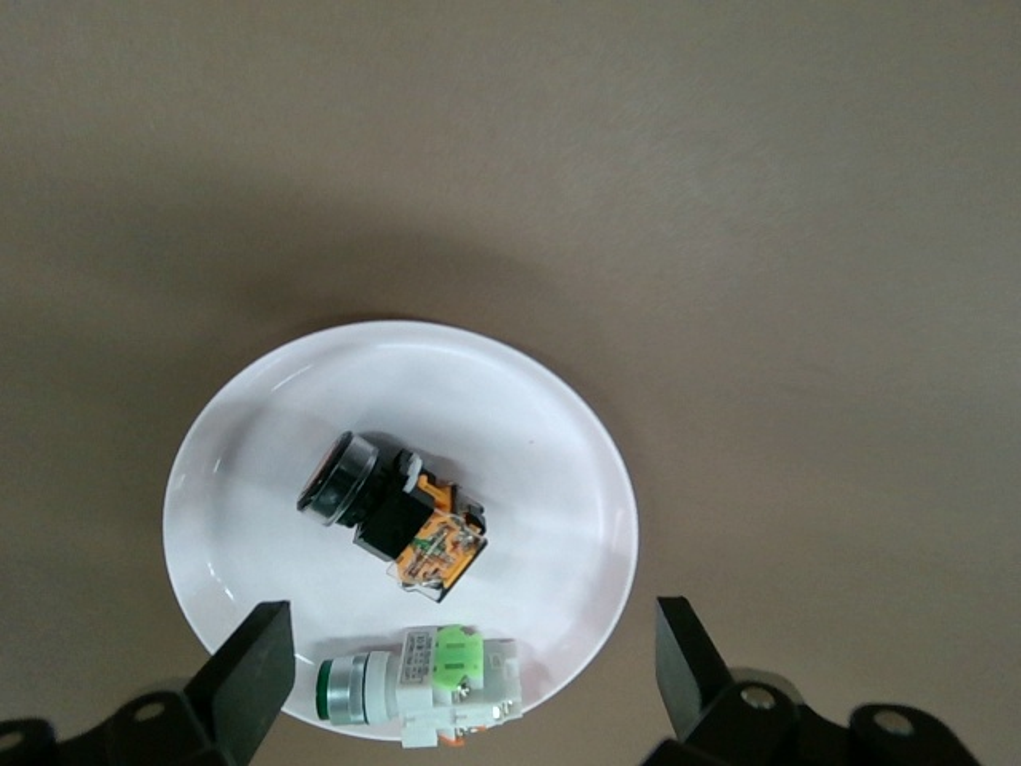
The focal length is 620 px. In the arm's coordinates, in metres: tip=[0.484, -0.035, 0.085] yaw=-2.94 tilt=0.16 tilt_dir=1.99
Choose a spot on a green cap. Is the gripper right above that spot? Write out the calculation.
Green cap: at (420, 683)
Spot straight below the gripper: (477, 471)
Gap right in the image ≈ -0.024 m
Gap up in the image ≈ -0.076 m
Image right, in the arm's axes = (cos(yaw), sin(yaw)) = (cos(-2.94), sin(-2.94)) = (-0.980, -0.200)
Image up, in the arm's axes = (-sin(yaw), cos(yaw)) = (0.200, -0.980)
Move = gap right × image right + gap up × image up = -0.024 × (-0.980, -0.200) + (-0.076) × (0.200, -0.980) = (0.008, 0.079) m
Goal = tip + move = (0.484, -0.035) + (0.008, 0.079) = (0.492, 0.044) m
Distance to move = √(0.008² + 0.079²) = 0.079 m
Lined up (within 0.02 m)? 0.079 ≥ 0.02, so no
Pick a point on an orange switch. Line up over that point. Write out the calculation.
Orange switch: at (391, 513)
Spot straight below the gripper: (477, 471)
Gap right in the image ≈ -0.030 m
Gap up in the image ≈ -0.002 m
Image right, in the arm's axes = (cos(yaw), sin(yaw)) = (cos(-2.94), sin(-2.94)) = (-0.980, -0.200)
Image up, in the arm's axes = (-sin(yaw), cos(yaw)) = (0.200, -0.980)
Move = gap right × image right + gap up × image up = -0.030 × (-0.980, -0.200) + (-0.002) × (0.200, -0.980) = (0.029, 0.008) m
Goal = tip + move = (0.484, -0.035) + (0.029, 0.008) = (0.513, -0.027) m
Distance to move = √(0.029² + 0.008²) = 0.030 m
Lined up already (within 0.02 m)? 0.030 ≥ 0.02, so no
